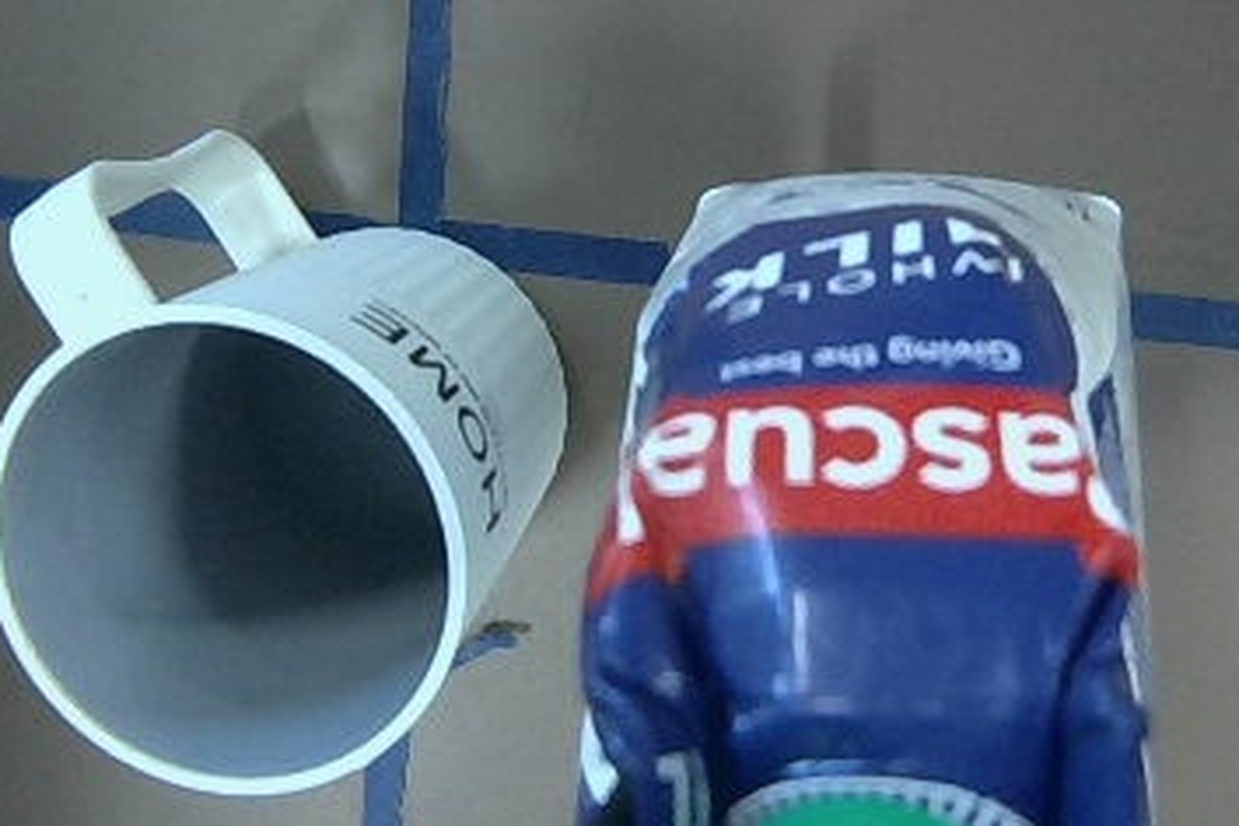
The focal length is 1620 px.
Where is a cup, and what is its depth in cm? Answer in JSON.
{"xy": [264, 488], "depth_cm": 34.7}
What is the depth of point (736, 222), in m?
0.185
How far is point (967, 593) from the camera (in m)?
0.129
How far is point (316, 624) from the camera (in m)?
0.325
